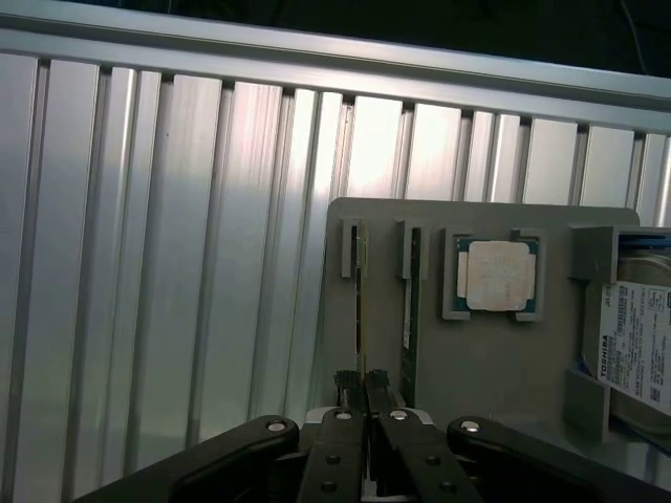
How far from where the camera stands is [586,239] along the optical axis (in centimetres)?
25.7

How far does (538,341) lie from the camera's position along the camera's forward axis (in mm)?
272

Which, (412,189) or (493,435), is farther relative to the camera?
(412,189)

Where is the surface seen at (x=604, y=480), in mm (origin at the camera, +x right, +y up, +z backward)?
(52, -43, -79)

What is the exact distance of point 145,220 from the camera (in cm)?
27.2

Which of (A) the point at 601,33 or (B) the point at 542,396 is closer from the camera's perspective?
(B) the point at 542,396

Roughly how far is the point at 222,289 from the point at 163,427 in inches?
3.98

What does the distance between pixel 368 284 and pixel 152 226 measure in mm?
147

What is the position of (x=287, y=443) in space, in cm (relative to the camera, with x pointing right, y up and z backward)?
(-1.1, -4.4, -9.7)

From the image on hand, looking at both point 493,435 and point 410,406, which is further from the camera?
point 410,406

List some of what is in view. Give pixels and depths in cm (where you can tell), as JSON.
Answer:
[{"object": "ram", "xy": [359, 305]}, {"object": "grey holder", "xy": [493, 368], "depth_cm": 27.1}]

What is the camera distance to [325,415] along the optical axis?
0.110 meters

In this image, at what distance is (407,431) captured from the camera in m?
0.100

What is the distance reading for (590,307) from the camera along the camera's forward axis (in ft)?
0.846

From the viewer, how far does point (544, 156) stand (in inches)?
10.91

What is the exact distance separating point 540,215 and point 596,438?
0.458 feet

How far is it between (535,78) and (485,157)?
63 mm

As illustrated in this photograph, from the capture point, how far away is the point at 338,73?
0.895 feet
